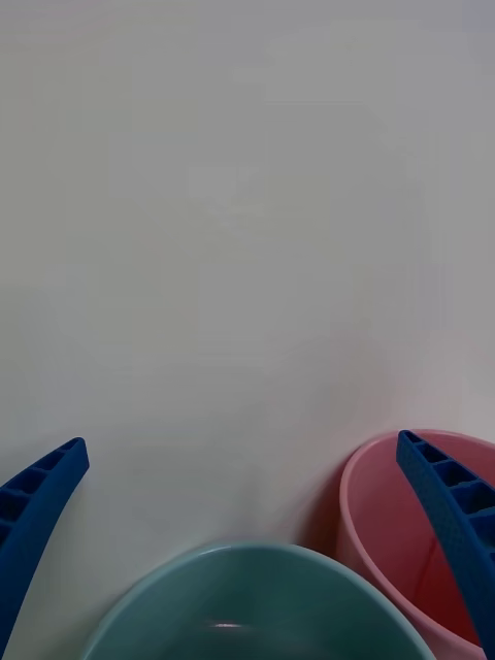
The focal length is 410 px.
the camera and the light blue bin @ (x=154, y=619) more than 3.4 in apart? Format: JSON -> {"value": true}
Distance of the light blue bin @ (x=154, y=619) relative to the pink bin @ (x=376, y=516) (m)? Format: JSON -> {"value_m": 0.189}
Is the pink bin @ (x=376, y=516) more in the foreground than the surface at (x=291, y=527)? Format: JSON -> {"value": false}
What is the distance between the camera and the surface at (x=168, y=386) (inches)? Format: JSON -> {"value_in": 6.8}
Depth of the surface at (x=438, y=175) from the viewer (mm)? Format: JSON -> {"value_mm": 246}
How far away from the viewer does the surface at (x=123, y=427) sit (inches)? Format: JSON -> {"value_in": 6.6}
